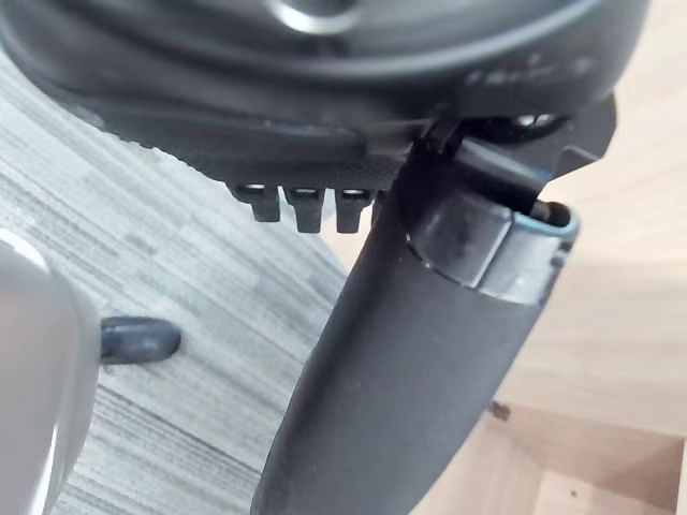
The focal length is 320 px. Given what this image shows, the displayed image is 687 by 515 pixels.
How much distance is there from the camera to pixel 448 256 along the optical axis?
0.156 ft

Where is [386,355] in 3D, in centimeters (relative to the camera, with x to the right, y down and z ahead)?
(0.5, 1.3, 5.2)

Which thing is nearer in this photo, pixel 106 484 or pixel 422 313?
pixel 422 313

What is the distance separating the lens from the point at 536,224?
0.146ft

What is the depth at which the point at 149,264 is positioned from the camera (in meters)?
0.521

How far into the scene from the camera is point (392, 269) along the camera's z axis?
0.053 meters

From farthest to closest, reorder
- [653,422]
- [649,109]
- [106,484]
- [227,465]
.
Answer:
[227,465] > [106,484] > [653,422] > [649,109]

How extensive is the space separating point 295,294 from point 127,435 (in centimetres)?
33.2

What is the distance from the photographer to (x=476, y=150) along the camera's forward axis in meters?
0.050

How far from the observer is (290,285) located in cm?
62.5

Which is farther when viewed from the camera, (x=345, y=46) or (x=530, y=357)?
(x=530, y=357)

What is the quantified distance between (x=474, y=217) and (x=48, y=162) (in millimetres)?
673

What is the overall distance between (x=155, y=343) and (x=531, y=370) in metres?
0.551

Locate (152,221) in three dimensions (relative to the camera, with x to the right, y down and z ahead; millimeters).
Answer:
(-338, -88, 534)

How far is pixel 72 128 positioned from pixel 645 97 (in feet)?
2.345

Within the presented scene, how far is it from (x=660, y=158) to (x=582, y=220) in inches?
2.79

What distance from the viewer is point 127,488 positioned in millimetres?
459

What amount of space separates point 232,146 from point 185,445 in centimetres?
57.7

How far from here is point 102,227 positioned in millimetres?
500

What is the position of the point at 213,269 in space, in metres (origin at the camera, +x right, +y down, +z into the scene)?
(-0.251, -0.008, 0.564)

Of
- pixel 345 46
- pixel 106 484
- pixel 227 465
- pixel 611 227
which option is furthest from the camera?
pixel 227 465

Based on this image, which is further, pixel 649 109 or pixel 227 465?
pixel 227 465

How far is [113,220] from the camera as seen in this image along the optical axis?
20.02 inches
